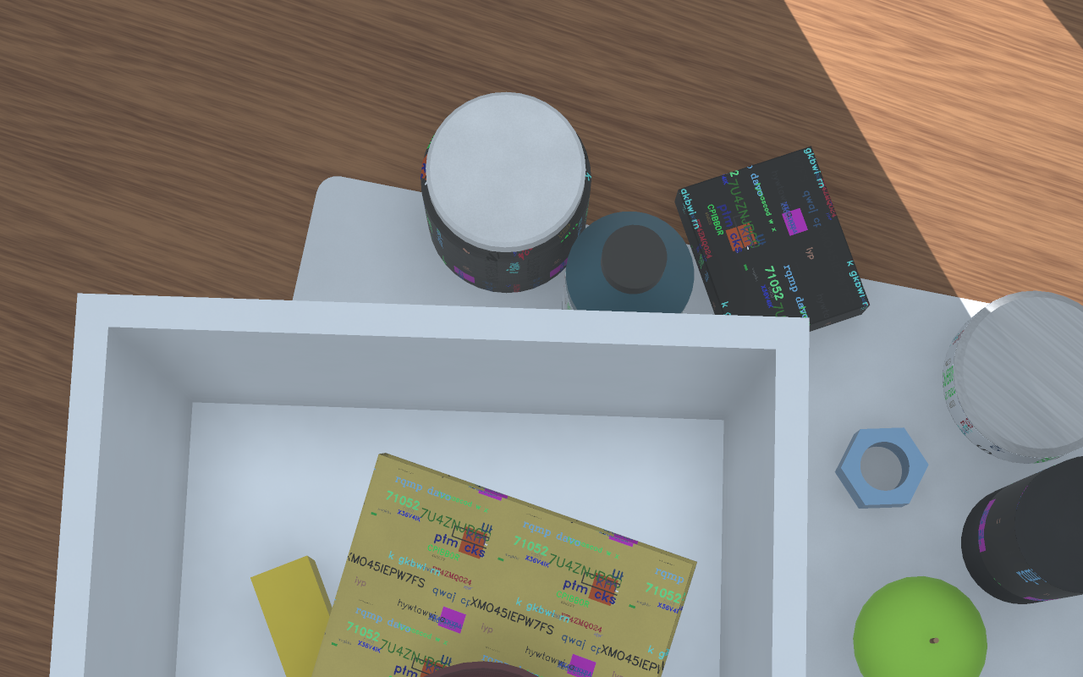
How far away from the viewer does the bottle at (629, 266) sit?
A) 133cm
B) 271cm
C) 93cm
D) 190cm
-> C) 93cm
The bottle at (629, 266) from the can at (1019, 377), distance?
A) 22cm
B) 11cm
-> A) 22cm
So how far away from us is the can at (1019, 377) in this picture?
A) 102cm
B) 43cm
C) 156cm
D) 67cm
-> A) 102cm
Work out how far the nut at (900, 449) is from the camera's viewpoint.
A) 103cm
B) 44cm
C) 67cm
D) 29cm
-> A) 103cm
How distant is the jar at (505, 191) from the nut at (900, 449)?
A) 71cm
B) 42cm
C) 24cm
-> C) 24cm
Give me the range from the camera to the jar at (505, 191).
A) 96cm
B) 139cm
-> A) 96cm
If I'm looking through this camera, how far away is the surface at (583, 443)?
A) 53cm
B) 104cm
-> B) 104cm
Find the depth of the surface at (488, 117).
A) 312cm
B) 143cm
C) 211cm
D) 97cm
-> D) 97cm
